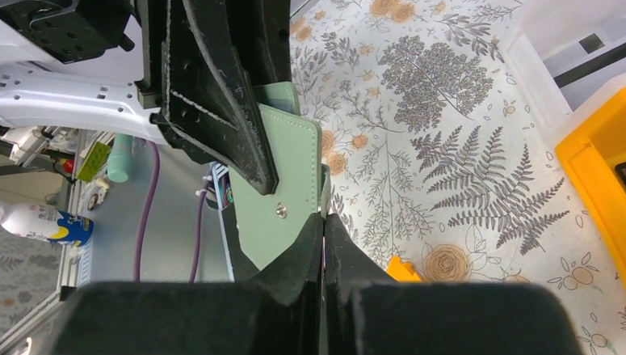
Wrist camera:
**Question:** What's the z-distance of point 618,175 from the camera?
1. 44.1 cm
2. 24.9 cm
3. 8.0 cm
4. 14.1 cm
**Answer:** 2

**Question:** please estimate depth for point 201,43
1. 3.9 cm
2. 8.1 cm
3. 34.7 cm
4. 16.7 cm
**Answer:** 4

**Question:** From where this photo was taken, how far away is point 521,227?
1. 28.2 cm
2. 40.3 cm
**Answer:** 1

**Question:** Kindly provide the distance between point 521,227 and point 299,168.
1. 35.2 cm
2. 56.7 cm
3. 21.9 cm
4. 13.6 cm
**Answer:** 3

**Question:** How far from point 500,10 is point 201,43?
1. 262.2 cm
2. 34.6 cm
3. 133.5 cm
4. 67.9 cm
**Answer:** 2

